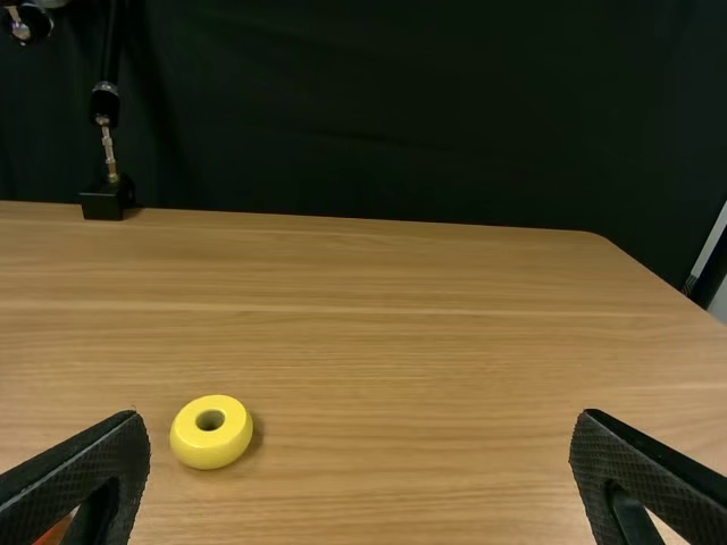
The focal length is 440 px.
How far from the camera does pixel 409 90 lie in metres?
0.63

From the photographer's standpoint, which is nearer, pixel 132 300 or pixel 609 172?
pixel 132 300

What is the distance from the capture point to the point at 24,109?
591mm

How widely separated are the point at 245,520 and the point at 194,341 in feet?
0.55

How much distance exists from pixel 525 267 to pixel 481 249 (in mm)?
63

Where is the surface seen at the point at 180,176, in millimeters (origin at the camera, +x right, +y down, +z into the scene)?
(-267, -149, 666)

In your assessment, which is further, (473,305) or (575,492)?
(473,305)

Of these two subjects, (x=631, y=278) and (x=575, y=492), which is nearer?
(x=575, y=492)

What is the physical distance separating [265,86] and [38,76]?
296 millimetres

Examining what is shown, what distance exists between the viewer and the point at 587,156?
2.268ft

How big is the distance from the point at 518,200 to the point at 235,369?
55.5 cm

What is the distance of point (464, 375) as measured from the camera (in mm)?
361

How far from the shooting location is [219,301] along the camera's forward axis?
41.9 cm

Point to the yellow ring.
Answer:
[186, 444]

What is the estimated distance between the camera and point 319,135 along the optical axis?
2.142 ft

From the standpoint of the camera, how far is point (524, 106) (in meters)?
0.65

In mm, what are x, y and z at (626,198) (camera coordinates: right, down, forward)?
(449, -128, 727)

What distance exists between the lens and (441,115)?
652 millimetres
